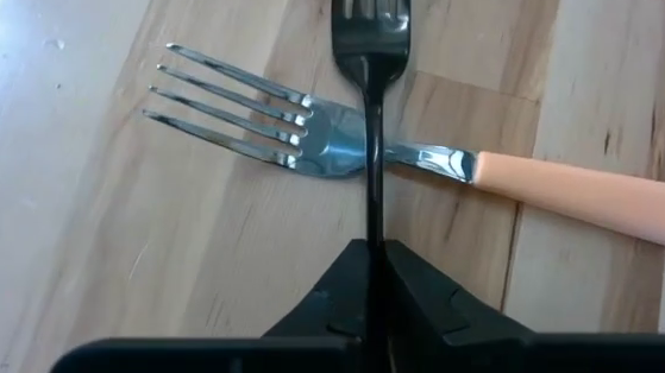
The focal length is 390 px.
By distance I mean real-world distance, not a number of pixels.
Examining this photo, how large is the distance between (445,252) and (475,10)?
82 mm

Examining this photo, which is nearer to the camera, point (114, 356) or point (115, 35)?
point (114, 356)

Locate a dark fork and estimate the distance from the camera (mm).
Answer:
[372,117], 116 mm

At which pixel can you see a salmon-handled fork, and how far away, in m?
(434, 164), 0.114 m

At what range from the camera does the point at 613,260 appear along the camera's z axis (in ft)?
0.37

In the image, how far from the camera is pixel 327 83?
12.4 cm

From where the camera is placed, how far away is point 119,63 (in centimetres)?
12.6

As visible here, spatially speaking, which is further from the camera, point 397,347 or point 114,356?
point 397,347

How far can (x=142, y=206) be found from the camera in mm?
117

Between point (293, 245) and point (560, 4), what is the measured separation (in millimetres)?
121

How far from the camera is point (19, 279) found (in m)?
0.11

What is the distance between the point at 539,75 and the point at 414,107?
0.04m

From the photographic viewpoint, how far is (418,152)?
0.12 m

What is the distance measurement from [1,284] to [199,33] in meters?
0.10

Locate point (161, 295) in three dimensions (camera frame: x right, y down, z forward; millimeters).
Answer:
(-49, 32, 112)

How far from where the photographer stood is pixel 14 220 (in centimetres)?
11.6

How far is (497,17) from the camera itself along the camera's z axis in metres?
0.13

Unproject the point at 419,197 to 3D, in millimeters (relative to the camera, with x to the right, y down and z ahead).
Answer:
(26, 3, 117)

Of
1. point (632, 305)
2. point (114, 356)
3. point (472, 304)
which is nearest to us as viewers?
point (114, 356)
